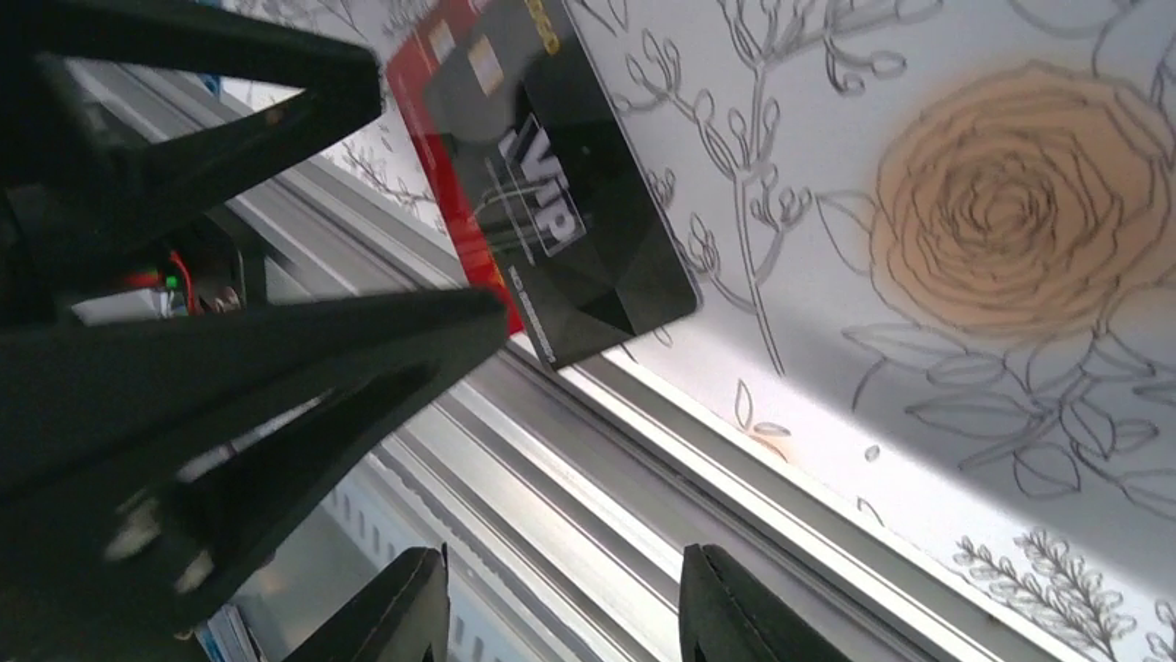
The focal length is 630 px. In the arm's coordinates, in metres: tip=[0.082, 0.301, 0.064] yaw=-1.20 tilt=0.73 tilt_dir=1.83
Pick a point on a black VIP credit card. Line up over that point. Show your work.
Black VIP credit card: at (550, 179)
Where the gripper would land: (753, 440)
Error right in the image: about -0.055 m
Error up in the image: about 0.051 m
Image right, in the arm's axes = (cos(yaw), sin(yaw)) = (cos(-1.20), sin(-1.20)) = (0.362, -0.932)
Image up, in the arm's axes = (-sin(yaw), cos(yaw)) = (0.932, 0.362)
Move = error right * image right + error up * image up = -0.055 * (0.362, -0.932) + 0.051 * (0.932, 0.362) = (0.028, 0.070) m
New position = tip + move = (0.082, 0.301) + (0.028, 0.070) = (0.110, 0.371) m
Length of the move = sqrt(0.028^2 + 0.070^2) = 0.075 m
Lined up to begin with (within 0.02 m)? 0.075 >= 0.02, so no
